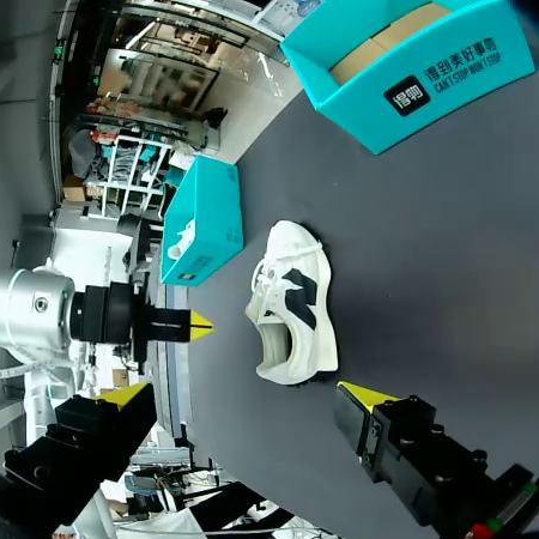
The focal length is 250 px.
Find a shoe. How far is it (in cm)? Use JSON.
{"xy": [292, 313], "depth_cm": 36.4}
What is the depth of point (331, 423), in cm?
36.6
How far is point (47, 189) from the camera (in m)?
3.359
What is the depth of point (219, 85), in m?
3.448
